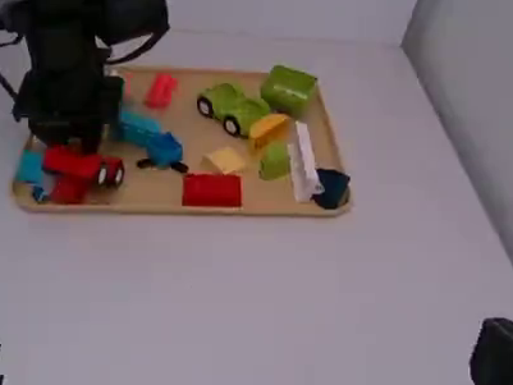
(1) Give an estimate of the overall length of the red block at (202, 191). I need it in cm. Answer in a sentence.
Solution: Judging from the image, the red block at (202, 191) is about 6.3 centimeters long.
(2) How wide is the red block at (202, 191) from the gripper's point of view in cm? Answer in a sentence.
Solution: From the image, the width of the red block at (202, 191) is estimated at 3.6 centimeters.
